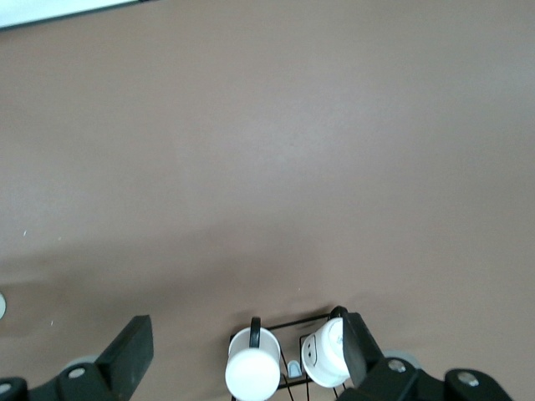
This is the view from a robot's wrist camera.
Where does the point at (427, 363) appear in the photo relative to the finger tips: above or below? below
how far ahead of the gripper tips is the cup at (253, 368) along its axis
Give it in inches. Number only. 12.2
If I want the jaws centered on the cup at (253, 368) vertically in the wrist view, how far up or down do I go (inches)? down by 9.3
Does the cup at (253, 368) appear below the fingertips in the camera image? yes
